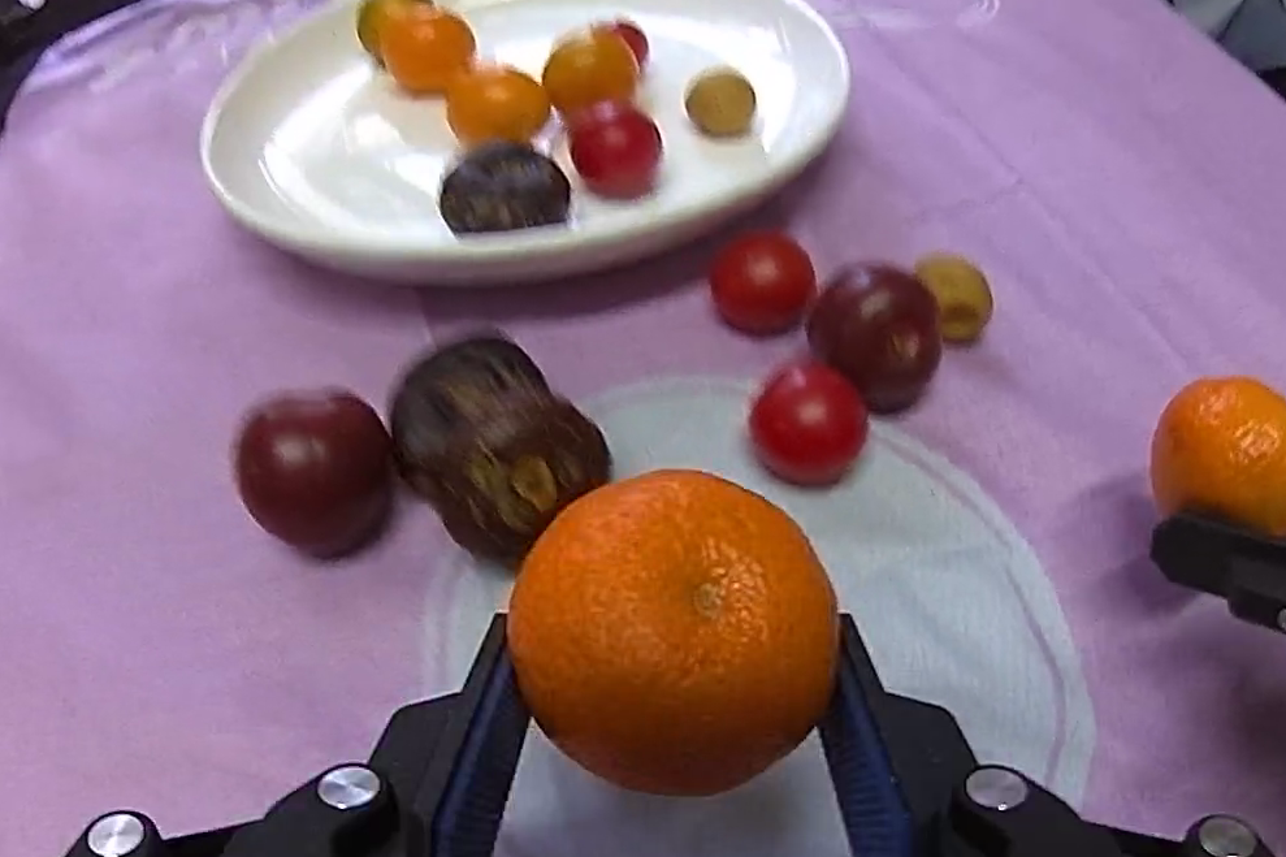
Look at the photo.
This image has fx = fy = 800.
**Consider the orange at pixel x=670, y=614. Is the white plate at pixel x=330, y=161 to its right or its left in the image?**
Left.

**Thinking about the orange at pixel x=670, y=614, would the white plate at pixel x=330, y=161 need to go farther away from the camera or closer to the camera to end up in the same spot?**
Closer.

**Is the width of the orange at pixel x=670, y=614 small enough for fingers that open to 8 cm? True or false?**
True.

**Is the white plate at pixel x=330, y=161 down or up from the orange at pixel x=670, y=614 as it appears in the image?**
Up.

